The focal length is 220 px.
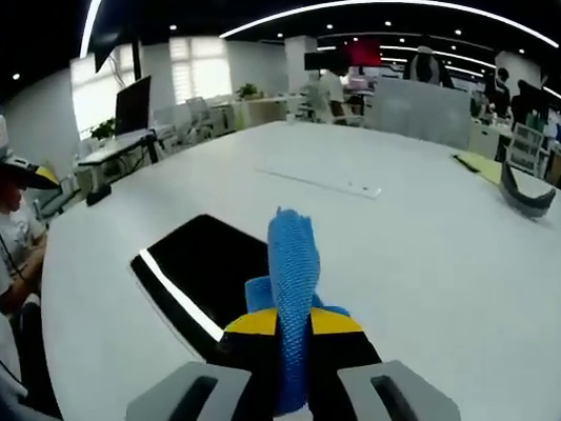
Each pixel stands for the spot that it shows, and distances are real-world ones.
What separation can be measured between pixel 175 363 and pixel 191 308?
0.065 m

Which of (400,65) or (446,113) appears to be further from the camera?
(400,65)

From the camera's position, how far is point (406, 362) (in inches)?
5.42

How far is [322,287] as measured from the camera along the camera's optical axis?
22.8 centimetres

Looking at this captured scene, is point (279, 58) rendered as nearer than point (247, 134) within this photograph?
No

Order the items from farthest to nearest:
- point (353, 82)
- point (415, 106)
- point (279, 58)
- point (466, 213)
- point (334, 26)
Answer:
point (279, 58) → point (334, 26) → point (353, 82) → point (415, 106) → point (466, 213)

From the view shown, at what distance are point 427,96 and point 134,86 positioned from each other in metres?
1.262

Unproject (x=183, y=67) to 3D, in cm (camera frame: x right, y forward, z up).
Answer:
(-223.3, 398.5, 327.9)

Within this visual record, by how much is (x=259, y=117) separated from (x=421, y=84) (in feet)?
11.050

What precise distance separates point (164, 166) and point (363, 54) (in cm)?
277.0

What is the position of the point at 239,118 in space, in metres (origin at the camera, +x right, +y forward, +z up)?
(-0.751, 3.774, 1.684)

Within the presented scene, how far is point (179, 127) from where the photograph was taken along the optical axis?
4.018 meters

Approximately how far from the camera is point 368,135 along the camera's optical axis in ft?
2.611

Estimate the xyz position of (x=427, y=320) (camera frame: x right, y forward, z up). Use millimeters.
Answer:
(149, 168, -111)

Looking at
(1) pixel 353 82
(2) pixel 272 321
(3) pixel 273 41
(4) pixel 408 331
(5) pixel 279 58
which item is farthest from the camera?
(5) pixel 279 58

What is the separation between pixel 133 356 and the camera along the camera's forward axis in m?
0.154

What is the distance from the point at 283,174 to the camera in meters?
0.498

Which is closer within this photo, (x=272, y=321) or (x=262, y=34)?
(x=272, y=321)

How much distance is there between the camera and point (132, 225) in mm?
368

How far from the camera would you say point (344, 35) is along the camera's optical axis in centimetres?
468.4

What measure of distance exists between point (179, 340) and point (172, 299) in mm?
53

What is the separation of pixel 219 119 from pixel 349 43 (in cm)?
296.8

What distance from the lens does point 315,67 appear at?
10.718 feet
